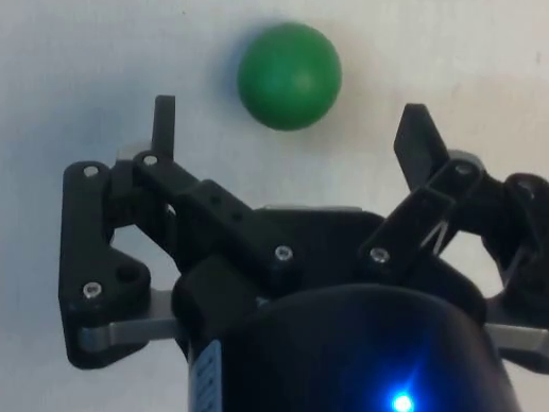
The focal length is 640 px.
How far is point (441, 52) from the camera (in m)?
0.289
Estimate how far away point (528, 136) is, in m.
0.314
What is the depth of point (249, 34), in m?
0.285
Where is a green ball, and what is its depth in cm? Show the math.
Location: (290, 74)
Endpoints: (265, 124), (313, 29)
Apparent span = √((313 - 265)² + (124 - 29)²) = 106 px
True span ≈ 4.2 cm
Depth = focal length · true span / apparent span = 640 · 4.2 / 106 = 25.4 cm
